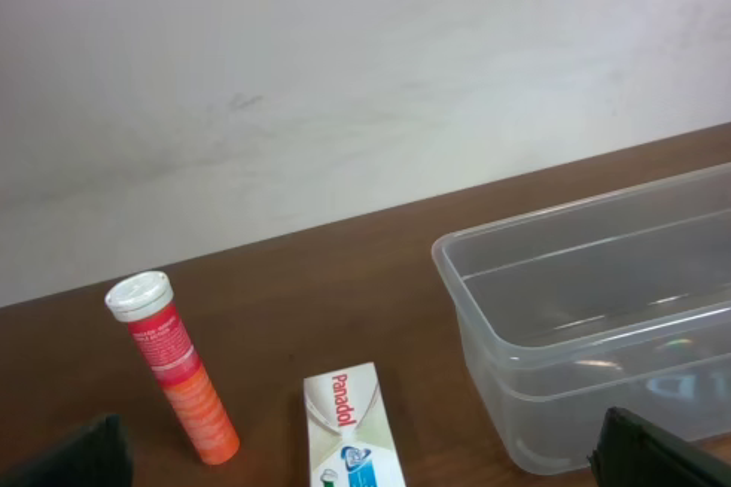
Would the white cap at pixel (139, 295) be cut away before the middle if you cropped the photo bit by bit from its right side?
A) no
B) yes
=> A) no
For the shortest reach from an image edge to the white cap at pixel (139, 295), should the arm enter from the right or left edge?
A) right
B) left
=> B) left
